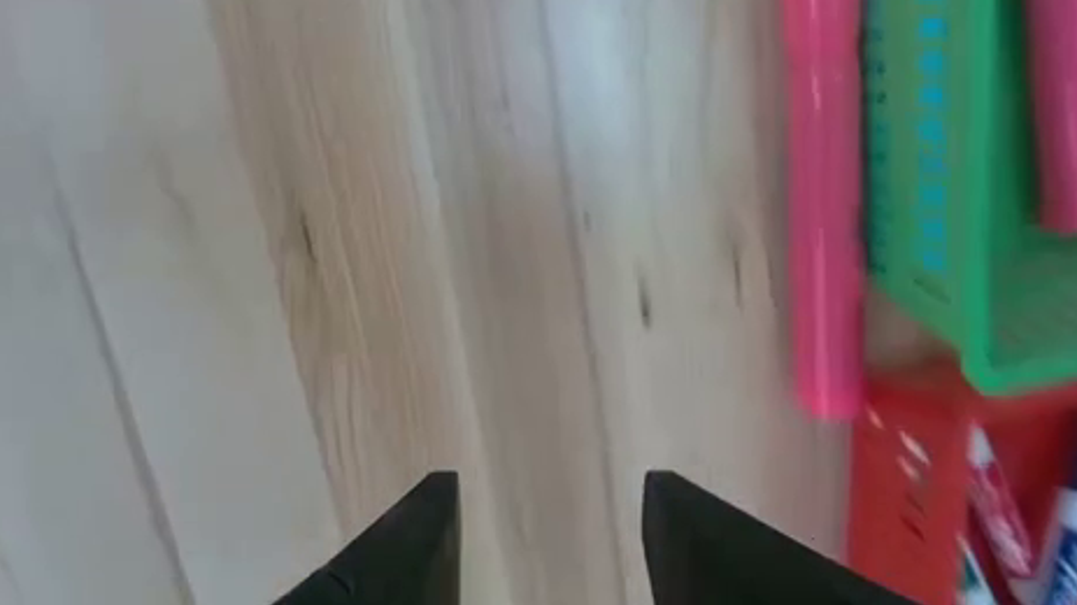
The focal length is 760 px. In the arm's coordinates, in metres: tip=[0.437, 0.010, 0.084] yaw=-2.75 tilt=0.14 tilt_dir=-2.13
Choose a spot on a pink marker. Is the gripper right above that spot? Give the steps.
Pink marker: pixel (819, 178)
Spot straight below the gripper: (479, 337)
Error right in the image ≈ 0.082 m
Error up in the image ≈ 0.042 m
Image right, in the arm's axes = (cos(yaw), sin(yaw)) = (cos(-2.75), sin(-2.75)) = (-0.924, -0.382)
Image up, in the arm's axes = (-sin(yaw), cos(yaw)) = (0.382, -0.924)
Move = error right × image right + error up × image up = 0.082 × (-0.924, -0.382) + 0.042 × (0.382, -0.924) = (-0.060, -0.070) m
Target = tip + move = (0.437, 0.010) + (-0.060, -0.070) = (0.377, -0.060) m
Distance to move = √((-0.060)² + (-0.070)²) = 0.092 m
Lined up (within 0.02 m)? 0.092 ≥ 0.02, so no
